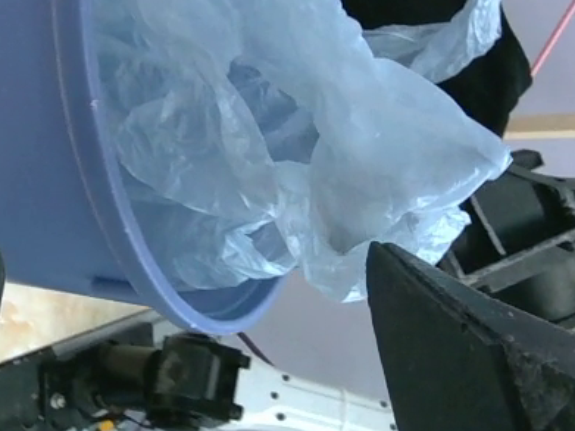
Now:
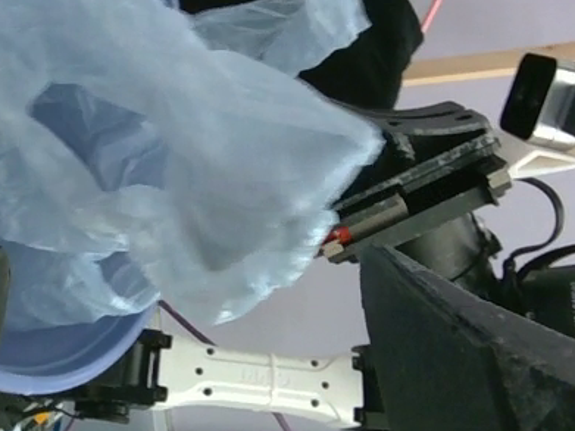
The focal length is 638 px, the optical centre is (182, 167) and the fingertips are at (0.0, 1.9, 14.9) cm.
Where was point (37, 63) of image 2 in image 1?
[235, 37]
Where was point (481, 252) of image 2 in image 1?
out of view
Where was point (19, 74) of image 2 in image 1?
[225, 36]
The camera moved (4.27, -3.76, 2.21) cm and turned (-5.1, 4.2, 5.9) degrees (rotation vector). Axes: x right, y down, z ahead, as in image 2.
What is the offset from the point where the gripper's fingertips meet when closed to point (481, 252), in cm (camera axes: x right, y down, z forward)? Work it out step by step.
In image 1: out of view, so can't triangulate
Depth by eye ≈ 31.1 cm
Right of the camera = (x - centre x) * depth / focal length = (481 - 182) * 31.1 / 638 = 14.6 cm
Down from the camera = (y - centre y) * depth / focal length = (252 - 167) * 31.1 / 638 = 4.1 cm
Offset = (right, down, depth) - fingertips = (14.6, 4.1, 31.1) - (0.0, 1.9, 14.9) = (14.6, 2.2, 16.2) cm
Between the fingers? no
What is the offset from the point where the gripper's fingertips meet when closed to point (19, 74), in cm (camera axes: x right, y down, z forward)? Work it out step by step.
In image 1: (225, 36)
Lens distortion: small
Without the rotation = (225, 36) rotated by (5.1, -4.2, -5.9) degrees = (162, -26)
Disparity in x = 162 - 19 = 143 px
Pixels from centre = 162 - 182 = -20 px
Depth = (focal length * move right - pixels from centre * move ahead) / disparity = (638 * 4.27 - (-20) * 2.21) / 143 = (2724.26 - (-44.2)) / 143 = 2768.46 / 143 = 19.4 cm
Right of the camera = (x - centre x) * depth / focal length = (19 - 182) * 19.4 / 638 = -5.0 cm
Down from the camera = (y - centre y) * depth / focal length = (74 - 167) * 19.4 / 638 = -2.8 cm
Offset = (right, down, depth) - fingertips = (-5.0, -2.8, 19.4) - (0.0, 1.9, 14.9) = (-5.0, -4.7, 4.5) cm
Between the fingers? no
